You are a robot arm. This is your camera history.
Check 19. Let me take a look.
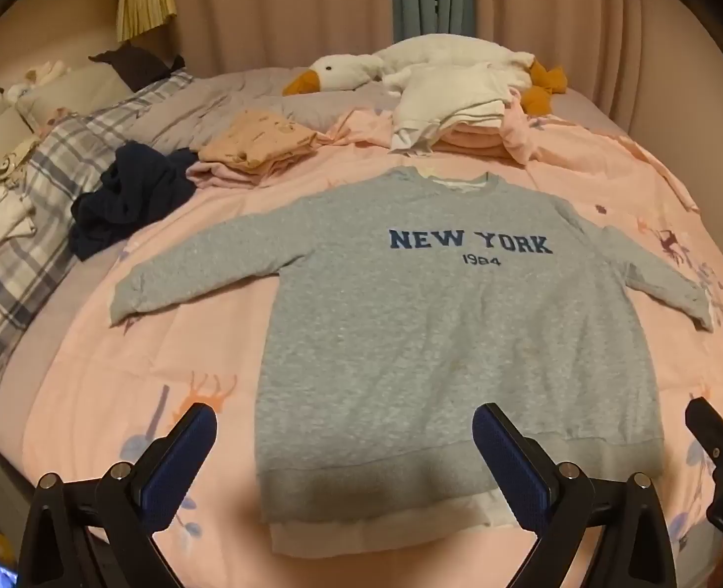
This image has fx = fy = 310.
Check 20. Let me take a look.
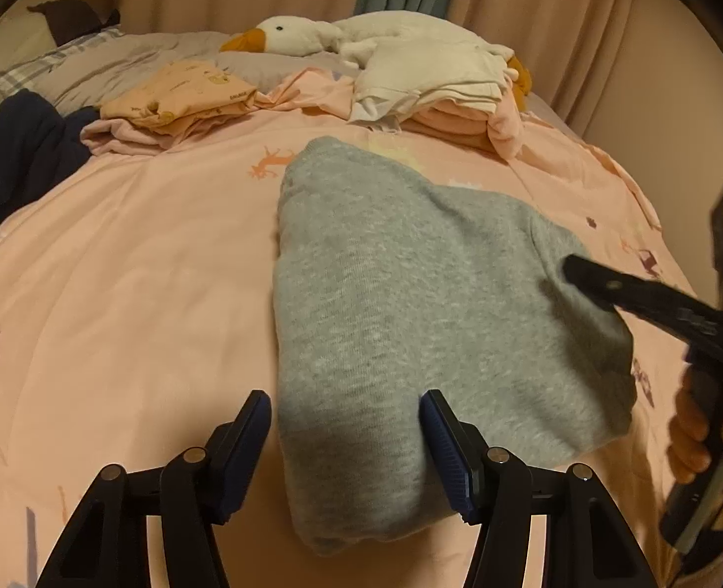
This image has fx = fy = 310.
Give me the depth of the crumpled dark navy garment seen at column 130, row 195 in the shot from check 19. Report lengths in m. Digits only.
0.395

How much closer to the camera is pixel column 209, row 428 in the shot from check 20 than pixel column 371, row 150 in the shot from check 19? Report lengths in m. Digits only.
0.446

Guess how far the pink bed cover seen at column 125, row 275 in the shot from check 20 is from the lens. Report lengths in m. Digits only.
0.171

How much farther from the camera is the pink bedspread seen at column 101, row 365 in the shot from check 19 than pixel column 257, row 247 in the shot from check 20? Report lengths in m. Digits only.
0.050

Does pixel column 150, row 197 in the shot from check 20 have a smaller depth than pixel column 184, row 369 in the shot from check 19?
yes

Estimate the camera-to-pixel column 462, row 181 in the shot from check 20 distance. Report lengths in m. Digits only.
0.365

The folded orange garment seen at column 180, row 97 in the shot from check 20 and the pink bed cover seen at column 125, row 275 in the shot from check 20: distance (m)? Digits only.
0.252

